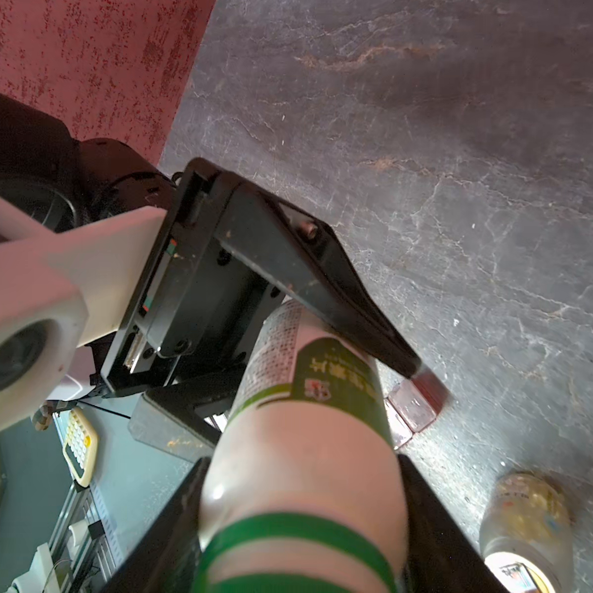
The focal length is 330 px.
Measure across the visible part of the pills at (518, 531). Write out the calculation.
Physical size ≈ 5.9 cm
Endpoints: (480, 531), (572, 531)
Size in pixels = 572 - 480 = 92 px
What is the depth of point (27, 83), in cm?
47.9
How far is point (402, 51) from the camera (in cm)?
33.0
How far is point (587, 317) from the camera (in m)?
0.244
